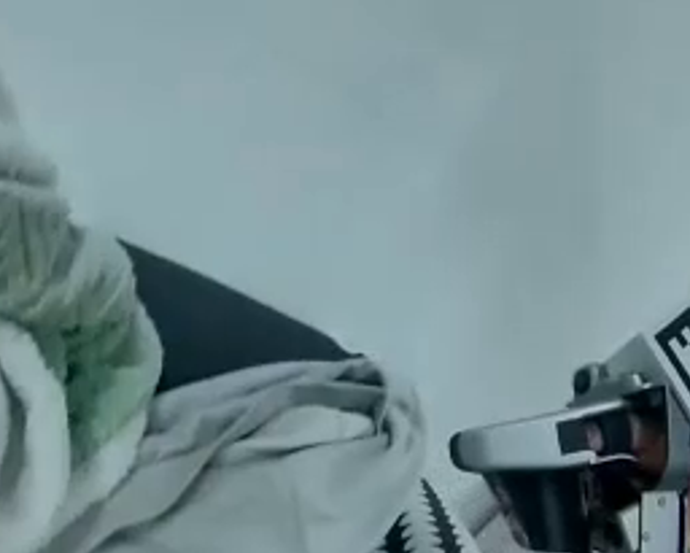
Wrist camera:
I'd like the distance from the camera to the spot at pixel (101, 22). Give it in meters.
0.389 meters from the camera.
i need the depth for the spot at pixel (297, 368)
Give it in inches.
17.8 inches, roughly.
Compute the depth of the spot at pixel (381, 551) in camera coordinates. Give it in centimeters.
42.1 centimeters.
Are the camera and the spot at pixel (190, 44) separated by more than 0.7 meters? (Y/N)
N
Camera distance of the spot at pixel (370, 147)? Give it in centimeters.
The spot at pixel (370, 147) sits about 55.9 centimeters away.
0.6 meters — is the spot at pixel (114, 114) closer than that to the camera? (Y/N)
Y
